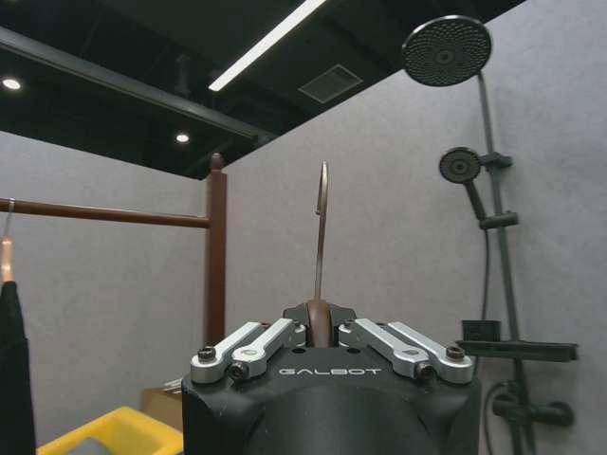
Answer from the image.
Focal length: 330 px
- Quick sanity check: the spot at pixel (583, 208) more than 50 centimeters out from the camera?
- Yes.
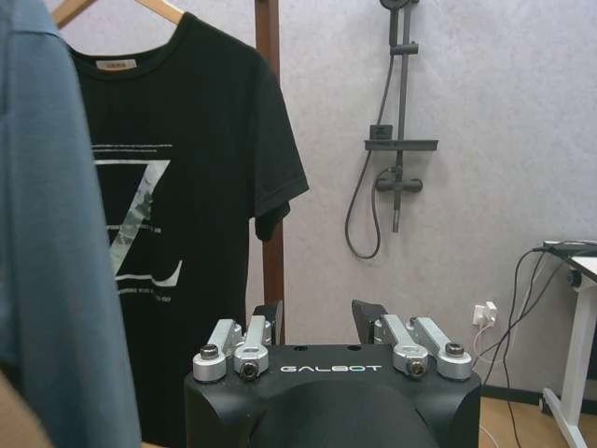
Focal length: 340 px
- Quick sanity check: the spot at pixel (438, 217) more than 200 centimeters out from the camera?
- No.
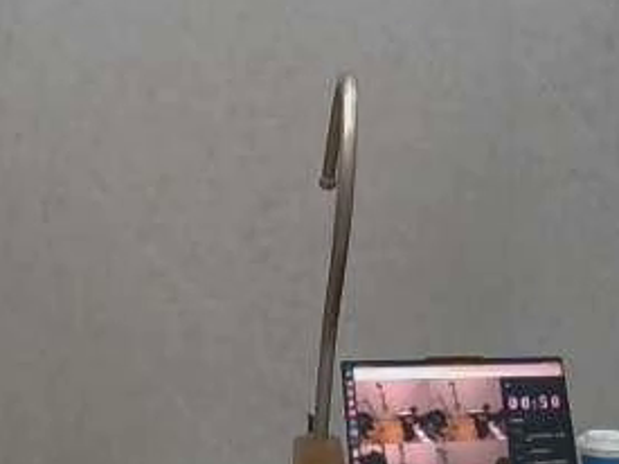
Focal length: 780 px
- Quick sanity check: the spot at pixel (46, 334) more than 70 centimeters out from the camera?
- Yes.
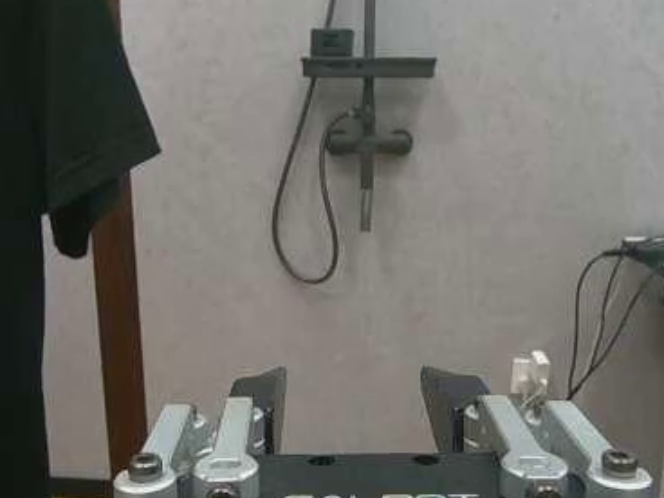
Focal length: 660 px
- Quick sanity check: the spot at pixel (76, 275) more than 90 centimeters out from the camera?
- Yes.
